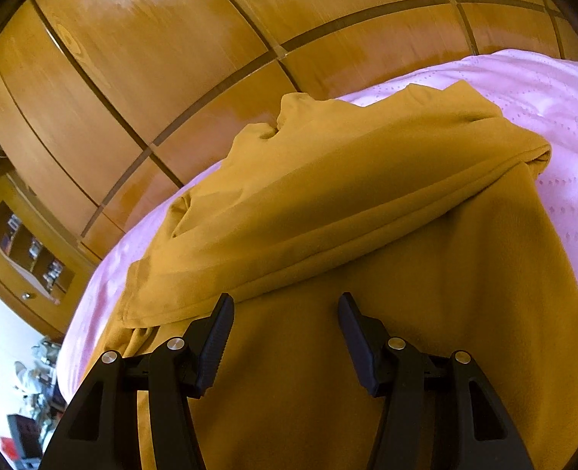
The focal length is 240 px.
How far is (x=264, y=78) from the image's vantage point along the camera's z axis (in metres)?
0.372

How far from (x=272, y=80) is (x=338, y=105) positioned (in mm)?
200

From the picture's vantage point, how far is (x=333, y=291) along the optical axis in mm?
129

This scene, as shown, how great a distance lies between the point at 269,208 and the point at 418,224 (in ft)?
0.320

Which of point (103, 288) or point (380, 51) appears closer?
point (380, 51)

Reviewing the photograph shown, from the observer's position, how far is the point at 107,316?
33.9 cm

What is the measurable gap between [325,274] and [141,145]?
57.8 cm

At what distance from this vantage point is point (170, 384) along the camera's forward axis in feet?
0.186

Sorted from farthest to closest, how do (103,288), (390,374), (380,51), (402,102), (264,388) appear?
1. (103,288)
2. (380,51)
3. (402,102)
4. (264,388)
5. (390,374)

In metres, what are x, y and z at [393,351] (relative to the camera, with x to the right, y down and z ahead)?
(0.038, 0.042, 0.072)

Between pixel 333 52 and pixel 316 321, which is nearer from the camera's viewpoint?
pixel 316 321

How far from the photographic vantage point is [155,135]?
463 millimetres

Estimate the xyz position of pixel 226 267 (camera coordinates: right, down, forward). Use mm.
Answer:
(-44, 23, 163)

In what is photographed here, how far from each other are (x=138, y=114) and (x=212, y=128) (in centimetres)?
19.7

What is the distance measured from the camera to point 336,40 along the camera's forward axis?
305 millimetres

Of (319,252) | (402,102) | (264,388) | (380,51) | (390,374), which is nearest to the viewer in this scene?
(390,374)

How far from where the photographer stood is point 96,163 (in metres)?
0.511

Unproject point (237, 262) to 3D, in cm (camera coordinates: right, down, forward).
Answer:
(-3.5, 1.9, 16.0)

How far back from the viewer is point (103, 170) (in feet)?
1.739

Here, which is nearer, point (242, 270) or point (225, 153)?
point (242, 270)

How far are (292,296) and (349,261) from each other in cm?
4.0

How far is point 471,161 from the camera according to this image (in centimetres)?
10.6

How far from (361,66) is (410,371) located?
1.506 ft
